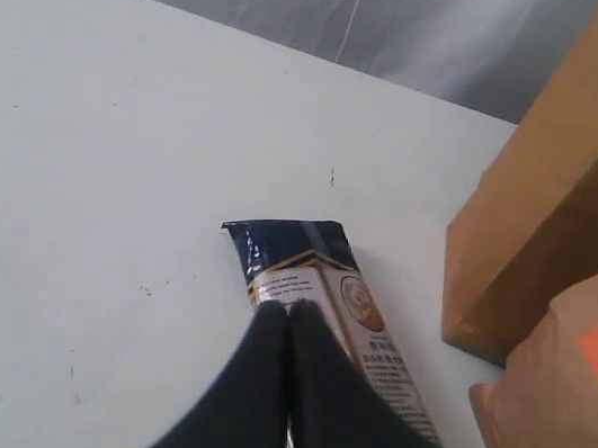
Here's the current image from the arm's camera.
With y measured downward from the top of the image, whose center has the higher y number, the noodle packet seen at column 299, row 245 or the pouch seen at column 586, row 400? the pouch
Packing a shelf left to right in the order shown in the photo, does the pouch seen at column 586, row 400 go in after or before the noodle packet seen at column 299, row 245? after
A gripper heading camera-right to come level with the pouch seen at column 586, row 400 halts here. Which error is this, overshot or stopped short? stopped short
